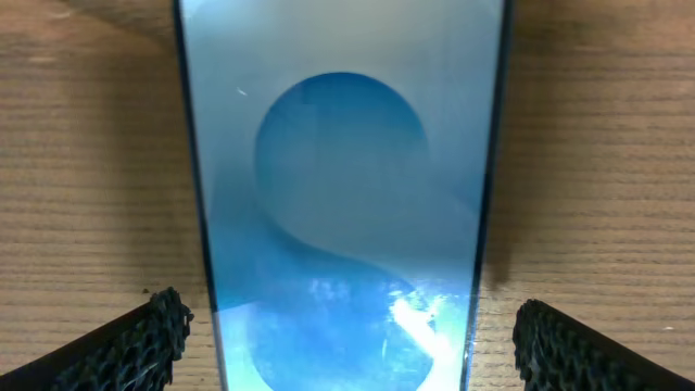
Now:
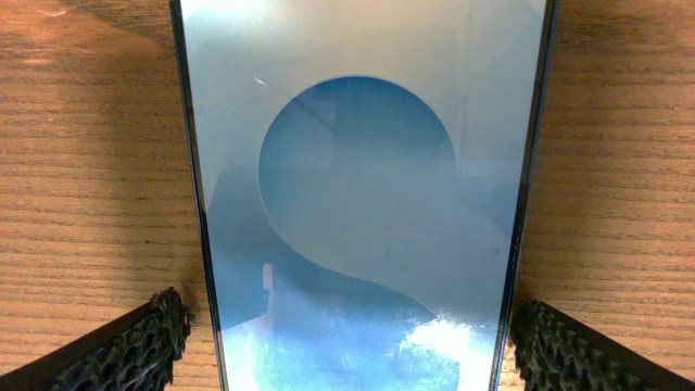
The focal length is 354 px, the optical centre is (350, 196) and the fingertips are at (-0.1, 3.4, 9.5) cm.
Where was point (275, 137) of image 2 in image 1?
[266, 133]
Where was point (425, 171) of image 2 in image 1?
[401, 157]
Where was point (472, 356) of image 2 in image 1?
[448, 325]
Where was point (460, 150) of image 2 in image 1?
[432, 138]
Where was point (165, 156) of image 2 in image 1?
[165, 149]
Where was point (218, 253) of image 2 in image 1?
[218, 236]
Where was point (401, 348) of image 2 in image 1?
[385, 320]
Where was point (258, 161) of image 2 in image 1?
[252, 156]
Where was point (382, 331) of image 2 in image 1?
[368, 306]
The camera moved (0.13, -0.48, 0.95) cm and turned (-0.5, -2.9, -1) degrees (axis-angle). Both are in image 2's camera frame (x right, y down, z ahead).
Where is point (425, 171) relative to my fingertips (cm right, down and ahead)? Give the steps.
Same point in image 1: (401, 157)
Lens distortion: small
Without the rotation = (401, 157) rotated by (0.5, 2.9, 1) degrees = (420, 155)
Shift in y = 155 - 171 = -16 px
Pixels from centre = 155 - 196 = -41 px
Depth = (focal length * move down - pixels from centre * move ahead) / shift = (354 * (-0.48) - (-41) * 0.95) / (-16) = (-169.92 - (-38.95)) / (-16) = -130.97 / (-16) = 8.2 cm
Right of the camera = (x - centre x) * depth / focal length = (425 - 350) * 8.2 / 354 = 1.7 cm
Down from the camera = (y - centre y) * depth / focal length = (171 - 196) * 8.2 / 354 = -0.6 cm
From the fingertips = (right, down, depth) - fingertips = (1.7, -0.6, 8.2) - (-0.1, 3.4, 9.5) = (1.8, -4.0, -1.3) cm
Is that point where the fingertips would close? no
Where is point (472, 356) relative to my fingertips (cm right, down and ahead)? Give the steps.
Same point in image 1: (448, 325)
Lens distortion: small
Without the rotation = (448, 325) rotated by (0.5, 2.9, 1) degrees = (465, 325)
Shift in y = 325 - 356 = -31 px
Pixels from centre = 325 - 196 = 129 px
Depth = (focal length * move down - pixels from centre * move ahead) / shift = (354 * (-0.48) - 129 * 0.95) / (-31) = (-169.92 - 122.55) / (-31) = -292.47 / (-31) = 9.4 cm
Right of the camera = (x - centre x) * depth / focal length = (472 - 350) * 9.4 / 354 = 3.2 cm
Down from the camera = (y - centre y) * depth / focal length = (356 - 196) * 9.4 / 354 = 4.2 cm
From the fingertips = (right, down, depth) - fingertips = (3.2, 4.2, 9.4) - (-0.1, 3.4, 9.5) = (3.3, 0.8, -0.1) cm
Is that point where the fingertips would close? maybe
